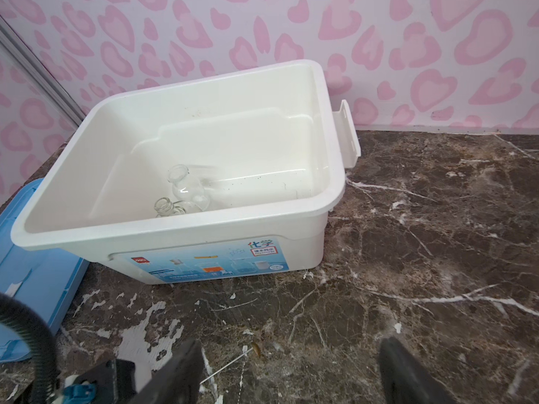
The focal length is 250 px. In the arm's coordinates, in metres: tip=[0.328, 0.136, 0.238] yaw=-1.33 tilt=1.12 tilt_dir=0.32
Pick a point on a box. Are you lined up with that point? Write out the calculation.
Box: pixel (205, 222)
Going straight down, the gripper lands at: (320, 389)
Offset right in the picture ≈ -0.077 m
Offset up in the picture ≈ 0.101 m
Picture right, in the arm's axes = (cos(yaw), sin(yaw)) = (cos(-1.33), sin(-1.33)) = (0.238, -0.971)
Picture up, in the arm's axes = (-sin(yaw), cos(yaw)) = (0.971, 0.238)
Move = offset right × picture right + offset up × picture up = -0.077 × (0.238, -0.971) + 0.101 × (0.971, 0.238) = (0.080, 0.099) m
Target = tip + move = (0.328, 0.136) + (0.080, 0.099) = (0.408, 0.235) m
Length of the move = √(0.080² + 0.099²) = 0.127 m
Lined up (within 0.02 m)? 0.127 ≥ 0.02, so no
